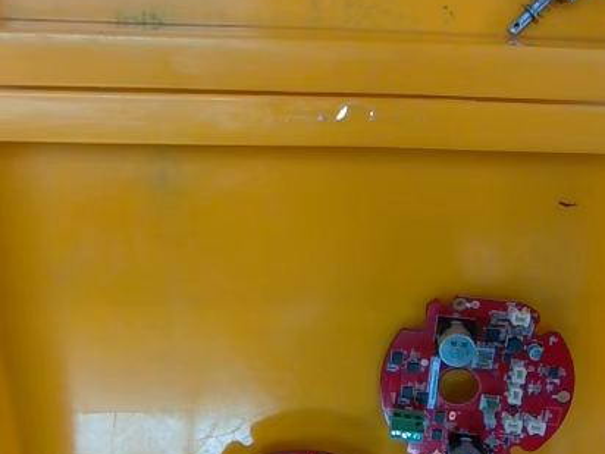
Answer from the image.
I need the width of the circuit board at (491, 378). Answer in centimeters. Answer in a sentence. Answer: The breadth of the circuit board at (491, 378) is about 9.0cm.
